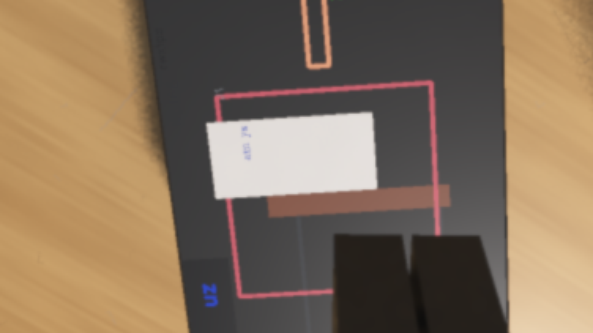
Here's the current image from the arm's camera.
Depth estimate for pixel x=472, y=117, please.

8.5 inches

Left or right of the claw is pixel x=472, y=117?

right

